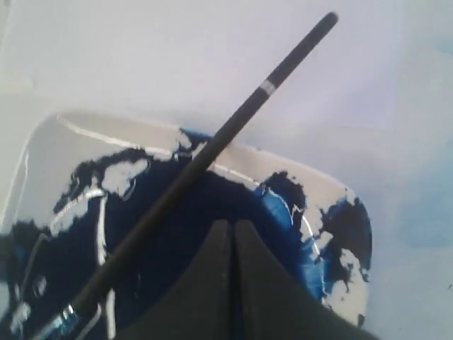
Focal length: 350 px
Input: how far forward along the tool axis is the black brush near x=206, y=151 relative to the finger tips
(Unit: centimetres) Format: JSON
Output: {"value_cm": 11.5}
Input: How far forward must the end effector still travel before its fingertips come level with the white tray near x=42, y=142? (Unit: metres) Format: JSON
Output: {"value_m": 0.148}
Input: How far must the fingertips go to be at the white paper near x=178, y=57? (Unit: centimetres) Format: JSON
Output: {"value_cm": 18.1}
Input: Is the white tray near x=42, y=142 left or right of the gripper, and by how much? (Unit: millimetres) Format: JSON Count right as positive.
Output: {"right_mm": -135}
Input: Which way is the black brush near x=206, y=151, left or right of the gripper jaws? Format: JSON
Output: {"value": "left"}
